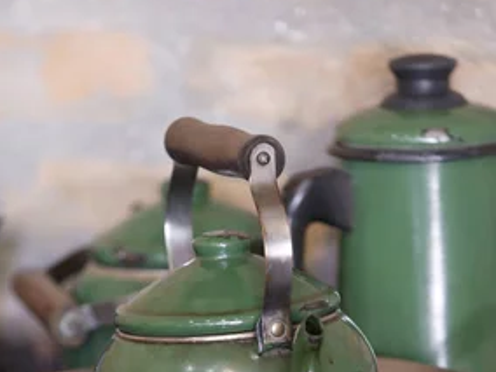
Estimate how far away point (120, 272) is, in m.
1.84
